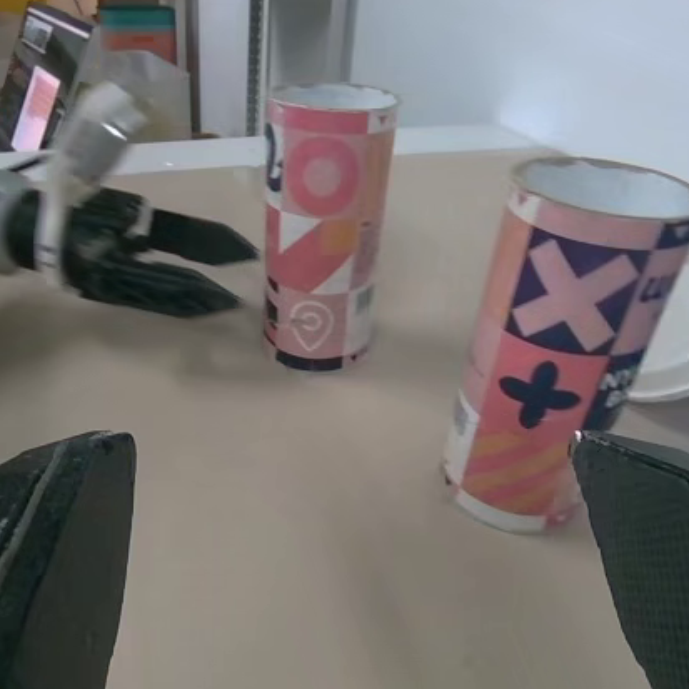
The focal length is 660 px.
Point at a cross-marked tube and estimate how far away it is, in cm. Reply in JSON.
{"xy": [563, 339], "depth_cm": 23.5}
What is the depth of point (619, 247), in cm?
21.4
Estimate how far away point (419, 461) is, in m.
0.330
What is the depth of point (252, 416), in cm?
35.1
